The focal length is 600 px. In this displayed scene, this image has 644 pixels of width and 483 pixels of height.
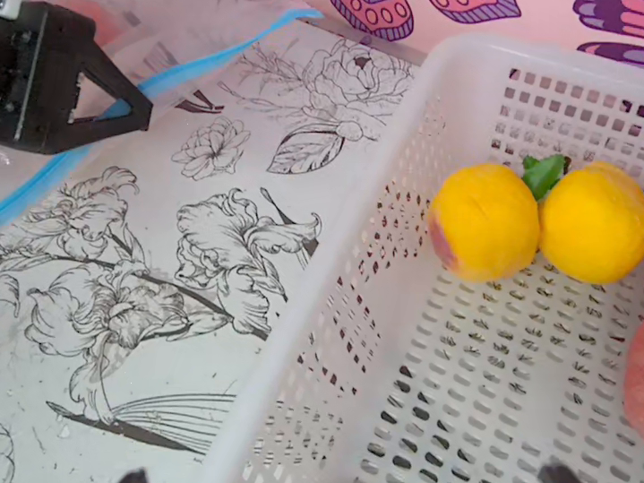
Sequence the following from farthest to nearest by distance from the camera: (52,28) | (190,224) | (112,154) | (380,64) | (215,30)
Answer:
(215,30) > (380,64) > (112,154) > (190,224) > (52,28)

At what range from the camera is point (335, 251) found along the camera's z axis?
31.7 cm

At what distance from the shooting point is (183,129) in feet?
1.676

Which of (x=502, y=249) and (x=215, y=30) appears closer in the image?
(x=502, y=249)

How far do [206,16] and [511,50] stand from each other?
32.6cm

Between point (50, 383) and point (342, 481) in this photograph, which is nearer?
point (342, 481)

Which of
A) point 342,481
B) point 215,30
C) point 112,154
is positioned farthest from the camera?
point 215,30

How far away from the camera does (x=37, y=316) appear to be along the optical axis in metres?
0.431

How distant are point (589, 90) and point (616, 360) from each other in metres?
0.161

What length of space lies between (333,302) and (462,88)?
0.586 ft

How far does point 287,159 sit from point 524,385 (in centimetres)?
23.7

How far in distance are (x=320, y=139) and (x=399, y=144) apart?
154 millimetres

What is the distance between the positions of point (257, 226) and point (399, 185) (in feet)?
0.436

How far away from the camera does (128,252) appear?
45.2 centimetres

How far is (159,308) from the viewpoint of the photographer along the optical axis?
42.8 cm

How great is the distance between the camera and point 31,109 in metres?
0.285

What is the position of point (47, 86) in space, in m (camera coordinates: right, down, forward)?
(-0.131, -0.071, 0.290)

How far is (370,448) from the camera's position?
37.0 cm

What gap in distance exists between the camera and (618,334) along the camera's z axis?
15.46 inches

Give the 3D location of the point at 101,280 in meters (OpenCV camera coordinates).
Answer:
(-0.155, 0.022, 0.442)

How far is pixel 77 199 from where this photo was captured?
48.1 centimetres

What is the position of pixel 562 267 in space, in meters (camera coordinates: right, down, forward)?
(0.152, 0.013, 0.378)

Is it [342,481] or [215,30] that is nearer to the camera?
[342,481]
